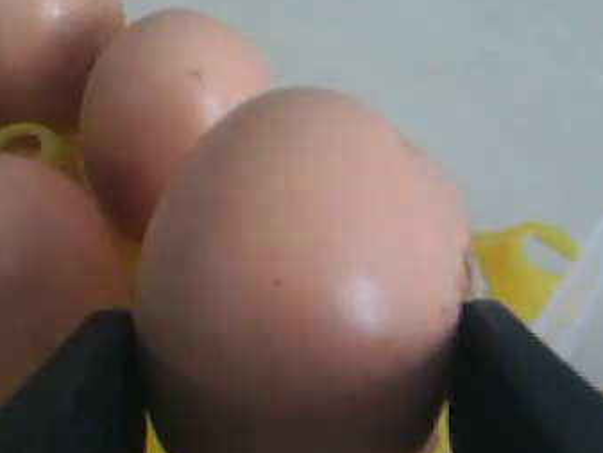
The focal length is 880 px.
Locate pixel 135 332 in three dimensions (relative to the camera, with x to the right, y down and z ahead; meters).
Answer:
(-0.021, 0.013, 0.111)

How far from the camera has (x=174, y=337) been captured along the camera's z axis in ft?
0.331

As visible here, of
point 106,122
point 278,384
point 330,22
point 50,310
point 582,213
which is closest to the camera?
point 278,384

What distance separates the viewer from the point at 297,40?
264 millimetres

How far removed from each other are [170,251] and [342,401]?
2.5 centimetres

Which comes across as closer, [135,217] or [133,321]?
[133,321]

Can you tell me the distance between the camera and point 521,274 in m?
0.176

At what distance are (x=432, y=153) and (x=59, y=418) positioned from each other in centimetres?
16.8

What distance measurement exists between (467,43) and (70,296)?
0.158 meters

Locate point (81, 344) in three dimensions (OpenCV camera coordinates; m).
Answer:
(-0.026, 0.014, 0.106)

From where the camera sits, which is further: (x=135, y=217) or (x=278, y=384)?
(x=135, y=217)

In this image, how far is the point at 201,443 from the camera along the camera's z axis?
0.105 metres

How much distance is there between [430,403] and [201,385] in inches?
1.08

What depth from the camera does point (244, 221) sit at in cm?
9.7

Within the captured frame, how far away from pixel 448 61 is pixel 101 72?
0.122 meters

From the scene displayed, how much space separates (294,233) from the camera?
3.78 inches

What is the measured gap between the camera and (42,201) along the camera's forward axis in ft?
0.491

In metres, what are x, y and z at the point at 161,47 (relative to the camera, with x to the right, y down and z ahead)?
(-0.027, -0.034, 0.166)

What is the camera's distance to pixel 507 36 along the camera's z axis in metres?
0.264

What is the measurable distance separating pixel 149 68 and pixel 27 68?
0.121ft

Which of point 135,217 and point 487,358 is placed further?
point 135,217

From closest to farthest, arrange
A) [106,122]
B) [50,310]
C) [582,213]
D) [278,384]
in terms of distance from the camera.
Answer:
[278,384], [50,310], [106,122], [582,213]

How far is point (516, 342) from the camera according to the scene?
0.104m
